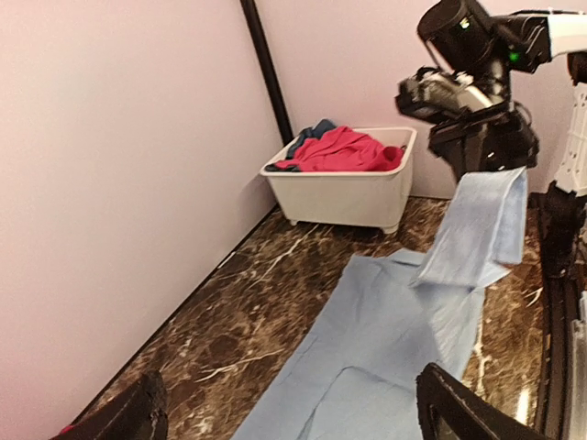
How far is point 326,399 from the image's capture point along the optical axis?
1.337ft

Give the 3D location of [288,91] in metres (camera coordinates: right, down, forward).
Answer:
(0.009, -0.394, 0.898)

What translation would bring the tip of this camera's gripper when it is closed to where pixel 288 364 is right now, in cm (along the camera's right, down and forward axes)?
(0.2, 17.9, 38.6)

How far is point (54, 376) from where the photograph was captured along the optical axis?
441 millimetres

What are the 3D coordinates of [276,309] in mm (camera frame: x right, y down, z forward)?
(-18, 172, 599)

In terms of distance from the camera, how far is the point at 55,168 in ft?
1.457

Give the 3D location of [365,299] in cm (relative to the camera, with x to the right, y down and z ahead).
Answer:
(14.5, 14.2, 54.9)

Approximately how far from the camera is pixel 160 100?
23.99 inches

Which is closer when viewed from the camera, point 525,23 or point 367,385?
point 525,23

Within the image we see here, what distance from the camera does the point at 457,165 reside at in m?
0.252

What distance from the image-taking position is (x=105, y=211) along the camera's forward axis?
53.6 cm

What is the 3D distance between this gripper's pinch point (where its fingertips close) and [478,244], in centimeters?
16.2

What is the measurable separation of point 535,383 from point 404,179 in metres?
0.480

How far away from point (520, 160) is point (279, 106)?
79.0 centimetres

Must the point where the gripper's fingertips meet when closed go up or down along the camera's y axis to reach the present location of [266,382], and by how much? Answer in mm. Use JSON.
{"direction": "down", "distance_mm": 209}

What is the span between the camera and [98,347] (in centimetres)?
52.6

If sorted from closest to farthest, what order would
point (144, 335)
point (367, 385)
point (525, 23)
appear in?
point (525, 23)
point (367, 385)
point (144, 335)

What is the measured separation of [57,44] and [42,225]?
32.5 centimetres

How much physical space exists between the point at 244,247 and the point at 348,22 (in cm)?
64.2

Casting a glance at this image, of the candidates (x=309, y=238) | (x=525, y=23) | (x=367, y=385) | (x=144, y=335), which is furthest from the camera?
(x=309, y=238)

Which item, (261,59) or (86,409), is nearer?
(86,409)

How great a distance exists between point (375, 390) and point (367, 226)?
41.5 centimetres

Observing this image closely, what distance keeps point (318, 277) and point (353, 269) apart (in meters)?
0.077

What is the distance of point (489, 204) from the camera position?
19.3 cm

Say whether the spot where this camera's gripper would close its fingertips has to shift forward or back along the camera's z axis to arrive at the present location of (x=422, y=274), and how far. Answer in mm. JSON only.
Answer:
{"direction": "forward", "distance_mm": 125}

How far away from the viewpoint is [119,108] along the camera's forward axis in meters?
0.534

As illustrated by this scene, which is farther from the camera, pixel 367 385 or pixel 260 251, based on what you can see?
pixel 260 251
